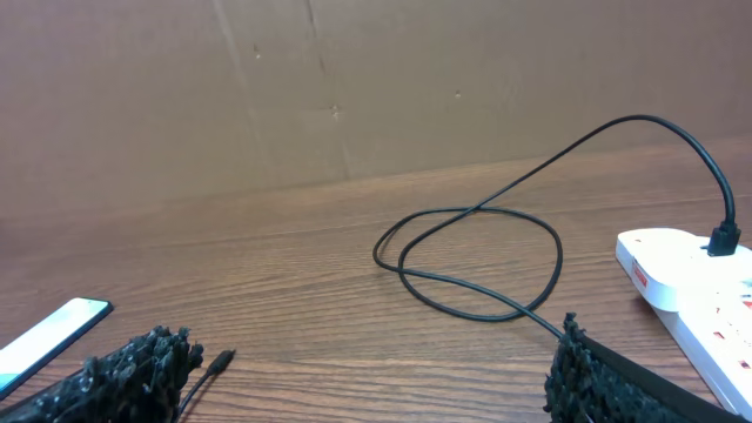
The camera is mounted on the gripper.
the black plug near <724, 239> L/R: Right
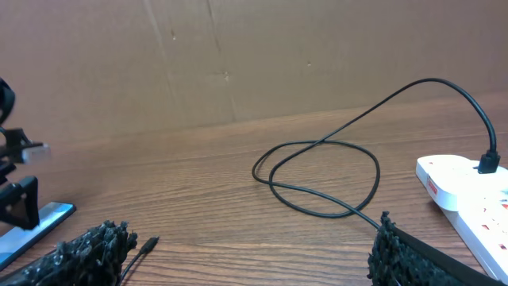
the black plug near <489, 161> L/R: Right
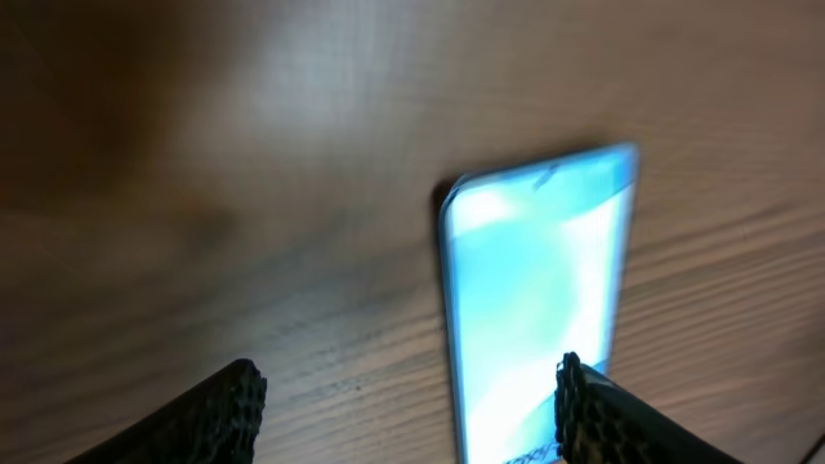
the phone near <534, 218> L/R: Right
